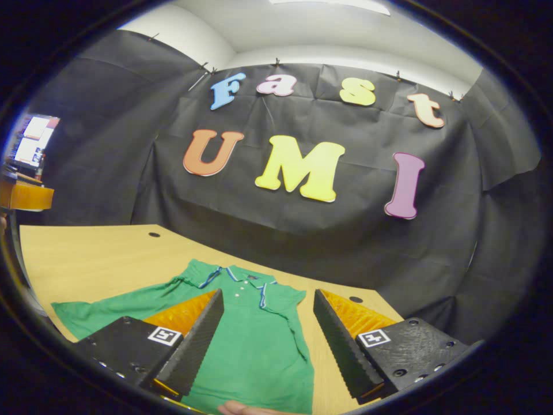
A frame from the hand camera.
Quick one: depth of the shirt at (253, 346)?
9.9 inches.

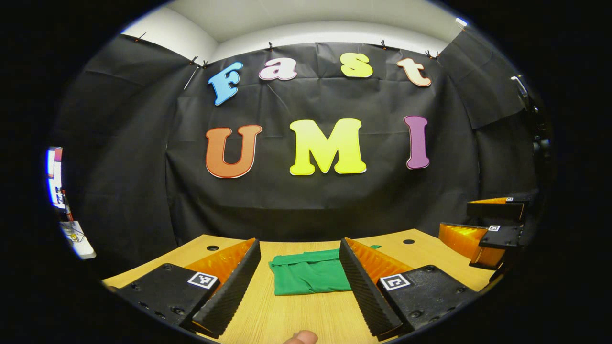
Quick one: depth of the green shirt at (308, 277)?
13.6 inches.

